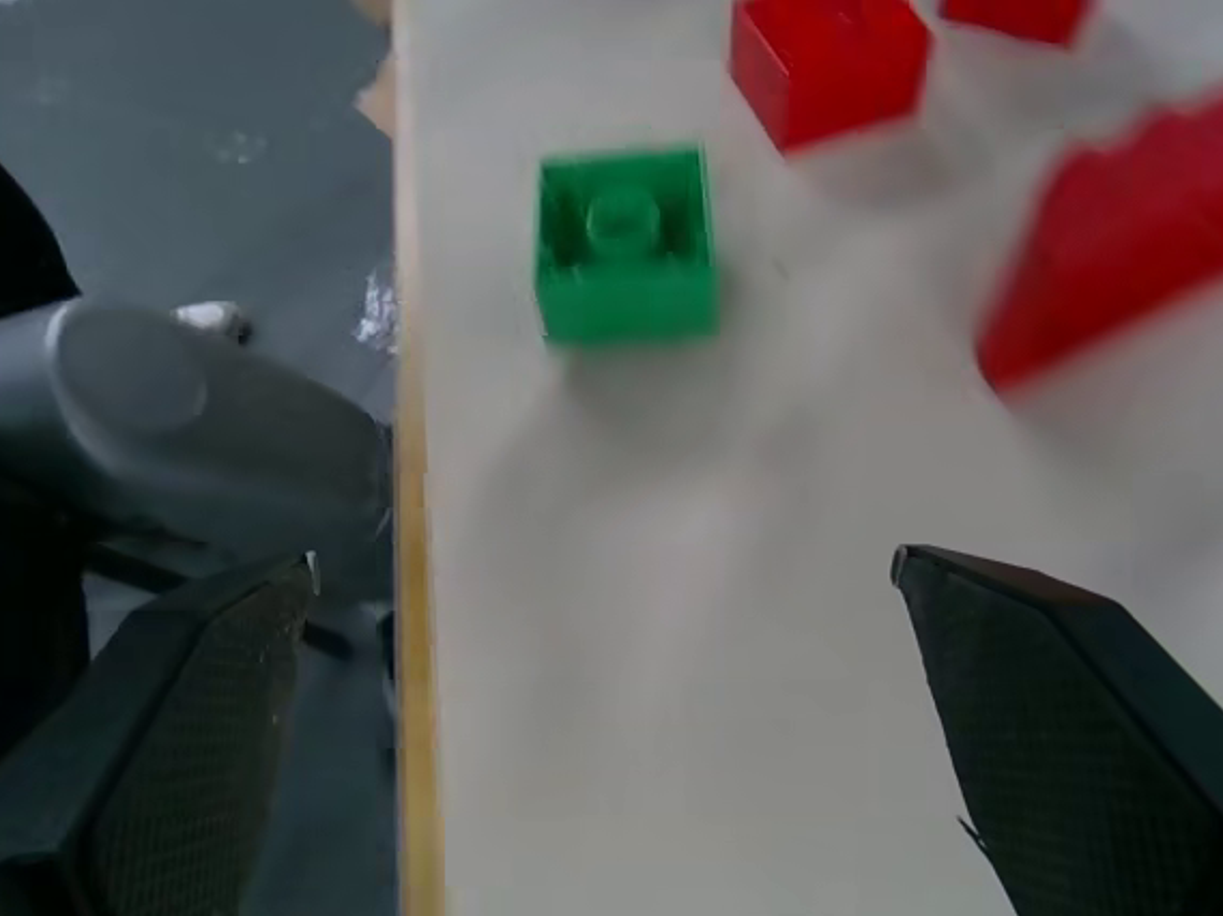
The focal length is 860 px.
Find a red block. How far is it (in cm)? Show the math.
Pixel: (828, 65)
Endpoints: (731, 72), (925, 72)
Span in the image = 925 − 731 = 194 px
True span ≈ 4.4 cm
Depth = focal length × true span ÷ span in the image = 860 × 4.4 ÷ 194 = 19.5 cm
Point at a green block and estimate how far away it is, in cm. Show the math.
Pixel: (622, 244)
Endpoints: (617, 153), (630, 339)
Span in the image = √((630 − 617)² + (339 − 153)²) = 186 px
True span ≈ 3.6 cm
Depth = focal length × true span ÷ span in the image = 860 × 3.6 ÷ 186 = 16.6 cm
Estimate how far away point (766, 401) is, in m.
0.167
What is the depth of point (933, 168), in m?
0.186
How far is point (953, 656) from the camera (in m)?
0.091
